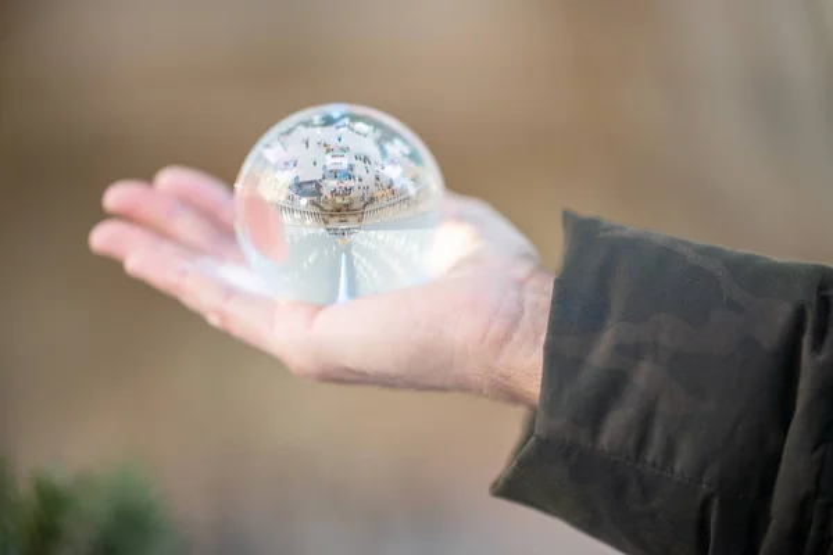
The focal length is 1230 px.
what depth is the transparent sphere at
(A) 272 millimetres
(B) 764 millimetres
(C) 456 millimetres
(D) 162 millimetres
C
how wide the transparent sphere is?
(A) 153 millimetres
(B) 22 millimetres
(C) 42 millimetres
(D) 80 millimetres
D
